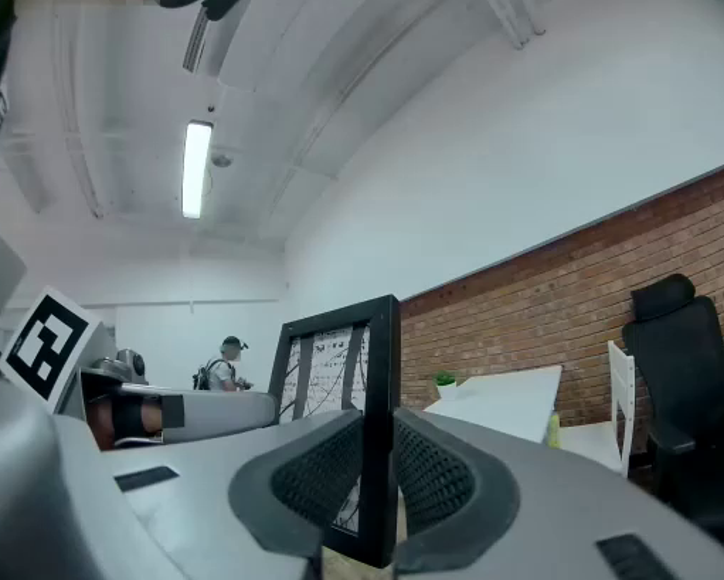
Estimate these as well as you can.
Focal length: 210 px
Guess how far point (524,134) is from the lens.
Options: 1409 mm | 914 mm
914 mm
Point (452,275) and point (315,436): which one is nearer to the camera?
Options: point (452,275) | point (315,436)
point (315,436)
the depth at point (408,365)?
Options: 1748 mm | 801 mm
1748 mm
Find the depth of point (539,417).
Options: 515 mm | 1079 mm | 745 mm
515 mm
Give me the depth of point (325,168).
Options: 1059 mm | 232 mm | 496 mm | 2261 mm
2261 mm
